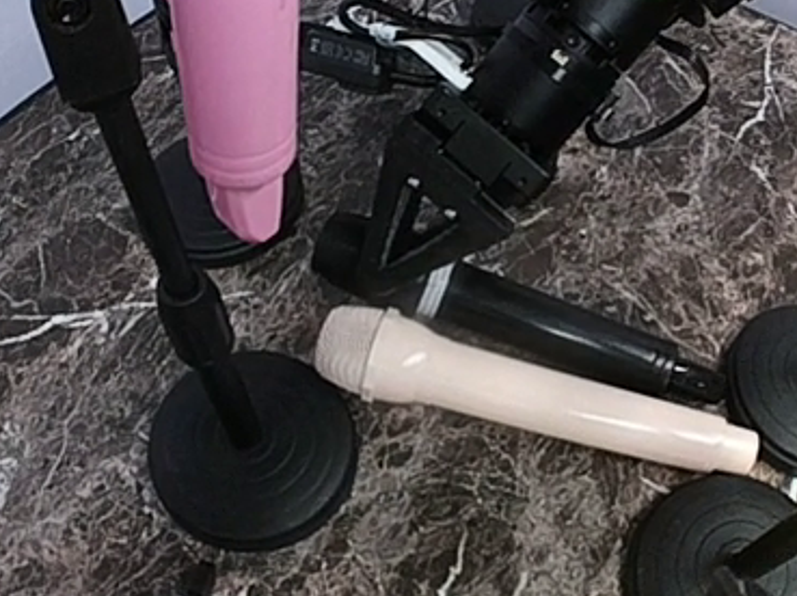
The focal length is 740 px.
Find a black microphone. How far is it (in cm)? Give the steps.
Pixel: (569, 337)
Endpoints: (317, 241), (718, 401)
Size in the image = sqrt((718 - 317)^2 + (401 - 241)^2) = 432 px
Real size ≈ 23.6 cm
Depth = focal length * real size / size in the image = 740 * 23.6 / 432 = 40.4 cm
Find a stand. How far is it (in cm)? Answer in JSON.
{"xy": [253, 439], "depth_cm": 34.4}
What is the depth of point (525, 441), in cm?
37.5
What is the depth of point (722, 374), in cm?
40.1
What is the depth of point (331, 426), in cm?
36.0
